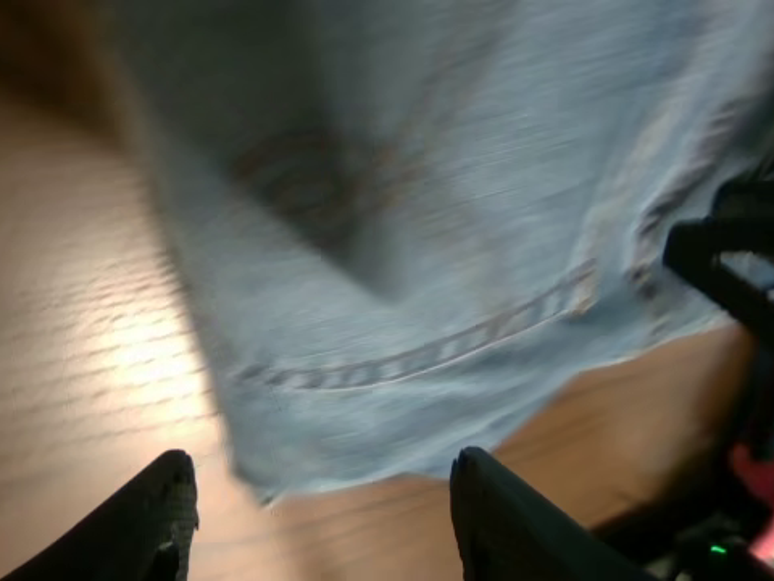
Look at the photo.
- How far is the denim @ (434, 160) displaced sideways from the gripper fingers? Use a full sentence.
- In the left-right direction, the denim @ (434, 160) is displaced from the claw by 1.5 in right.
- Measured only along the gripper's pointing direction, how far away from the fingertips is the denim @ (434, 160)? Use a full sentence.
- The forward offset of the denim @ (434, 160) from the gripper's fingertips along the gripper's axis is 4.3 in.
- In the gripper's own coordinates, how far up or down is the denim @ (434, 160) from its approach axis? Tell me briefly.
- Move the gripper 1.3 in up.
